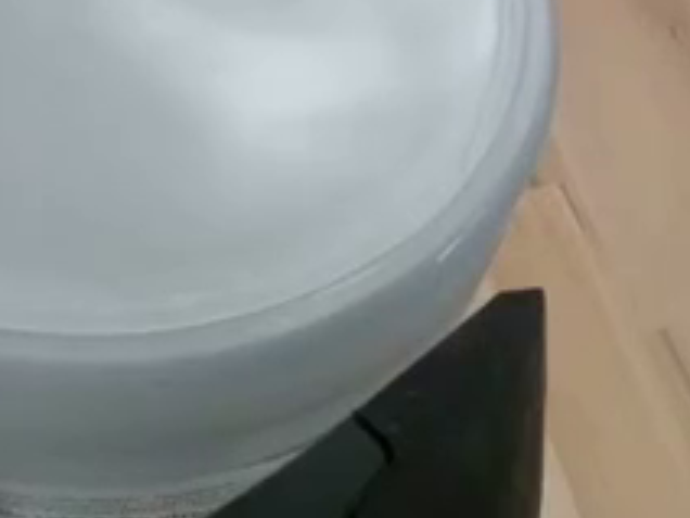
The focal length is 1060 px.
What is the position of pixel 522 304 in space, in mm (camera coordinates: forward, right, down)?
(102, 17, 4)

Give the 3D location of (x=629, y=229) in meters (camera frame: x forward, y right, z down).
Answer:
(0.373, 0.102, -0.010)

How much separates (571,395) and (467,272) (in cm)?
22.4

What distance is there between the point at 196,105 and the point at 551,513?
233 mm

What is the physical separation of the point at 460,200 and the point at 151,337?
3.7 cm

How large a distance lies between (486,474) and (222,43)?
0.247 feet

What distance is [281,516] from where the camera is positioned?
6.5cm

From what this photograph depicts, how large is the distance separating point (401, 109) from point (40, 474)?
5.5 centimetres

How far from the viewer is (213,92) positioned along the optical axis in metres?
0.13

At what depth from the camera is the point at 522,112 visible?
130mm

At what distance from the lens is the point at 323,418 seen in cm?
13.2

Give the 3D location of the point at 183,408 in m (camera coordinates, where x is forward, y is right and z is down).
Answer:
(0.116, -0.016, 0.015)

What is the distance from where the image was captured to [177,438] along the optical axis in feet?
0.39

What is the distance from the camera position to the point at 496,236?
0.13 meters

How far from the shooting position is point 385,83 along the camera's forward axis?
129 millimetres

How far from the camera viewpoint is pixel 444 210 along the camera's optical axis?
0.399 feet

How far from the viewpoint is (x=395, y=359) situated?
128 millimetres
